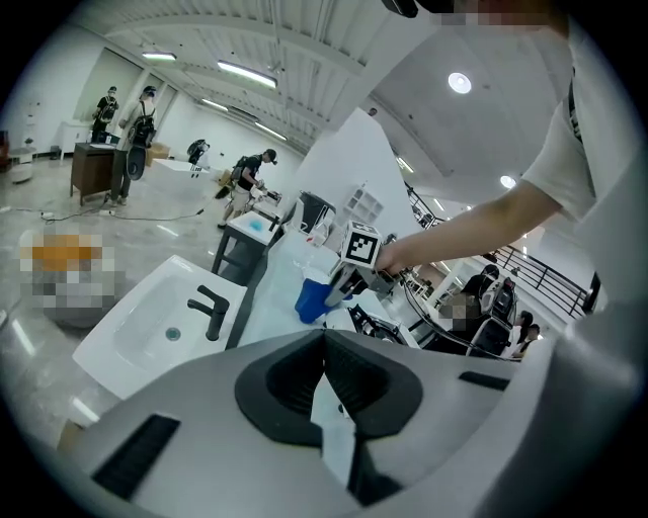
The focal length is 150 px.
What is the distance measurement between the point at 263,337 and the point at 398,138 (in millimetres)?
8308

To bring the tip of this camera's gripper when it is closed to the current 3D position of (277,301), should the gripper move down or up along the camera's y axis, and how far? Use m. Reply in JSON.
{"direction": "down", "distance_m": 0.063}

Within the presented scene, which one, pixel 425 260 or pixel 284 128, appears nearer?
pixel 425 260

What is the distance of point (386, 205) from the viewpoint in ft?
12.830

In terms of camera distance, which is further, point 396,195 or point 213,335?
point 396,195

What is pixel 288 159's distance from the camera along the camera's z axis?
15.772 ft

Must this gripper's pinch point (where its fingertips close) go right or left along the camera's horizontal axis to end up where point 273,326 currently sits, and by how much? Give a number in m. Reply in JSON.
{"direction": "left", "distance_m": 0.110}

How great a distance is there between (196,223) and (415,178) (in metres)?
9.182

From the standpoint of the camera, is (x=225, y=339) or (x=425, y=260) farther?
(x=225, y=339)

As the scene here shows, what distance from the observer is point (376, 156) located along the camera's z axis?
3.338m

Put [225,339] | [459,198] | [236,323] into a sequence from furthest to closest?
[459,198]
[236,323]
[225,339]

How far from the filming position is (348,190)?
356.6 centimetres

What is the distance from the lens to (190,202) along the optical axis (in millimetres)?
2577

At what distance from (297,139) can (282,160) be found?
3.247ft

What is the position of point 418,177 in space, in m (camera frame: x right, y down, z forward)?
(5.060, -4.133, 6.669)

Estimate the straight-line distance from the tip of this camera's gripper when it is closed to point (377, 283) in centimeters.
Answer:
24.8

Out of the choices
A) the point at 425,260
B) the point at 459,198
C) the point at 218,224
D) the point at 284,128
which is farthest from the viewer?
the point at 459,198

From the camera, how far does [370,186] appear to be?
11.880 feet

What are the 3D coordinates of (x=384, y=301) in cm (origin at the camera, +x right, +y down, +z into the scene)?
(143.3, 105.3, 328.1)

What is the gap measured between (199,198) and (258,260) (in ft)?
10.593

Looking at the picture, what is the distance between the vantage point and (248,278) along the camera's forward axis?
1.469 meters

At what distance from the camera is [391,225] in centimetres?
417.4

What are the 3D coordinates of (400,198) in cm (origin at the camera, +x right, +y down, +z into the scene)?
(224.4, -165.0, 392.5)

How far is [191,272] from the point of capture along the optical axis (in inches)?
22.46

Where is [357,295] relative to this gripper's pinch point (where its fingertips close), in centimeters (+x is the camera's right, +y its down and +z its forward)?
(16.4, 13.6, 59.2)

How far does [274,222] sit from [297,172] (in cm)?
162.0

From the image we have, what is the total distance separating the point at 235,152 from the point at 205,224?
394.0 cm
